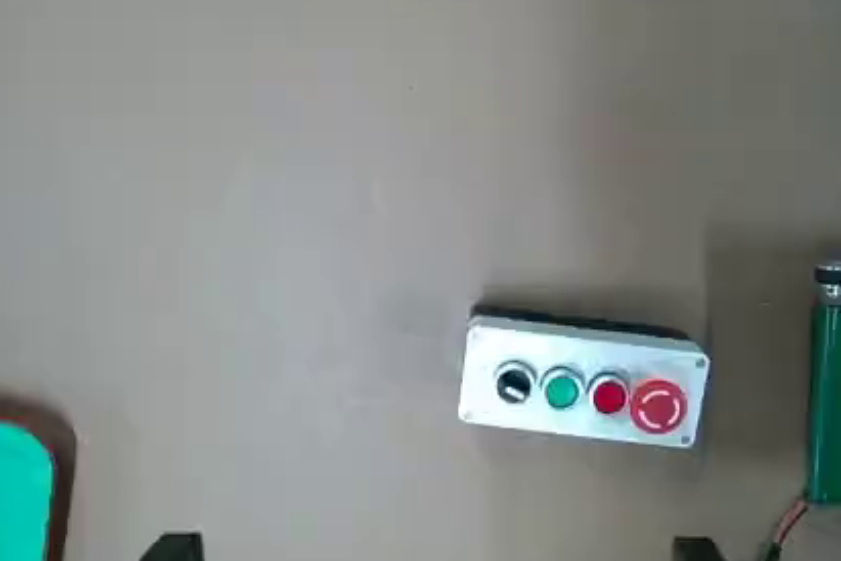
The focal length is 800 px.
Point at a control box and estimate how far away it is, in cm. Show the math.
Pixel: (576, 377)
Opposite edges: (465, 364), (703, 393)
Apparent size = √((703 - 465)² + (393 - 364)²) = 240 px
Real size ≈ 16.9 cm
Depth = focal length × real size / apparent size = 800 × 16.9 / 240 = 56.3 cm
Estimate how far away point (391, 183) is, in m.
0.596
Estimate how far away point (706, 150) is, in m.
0.593
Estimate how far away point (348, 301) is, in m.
0.614
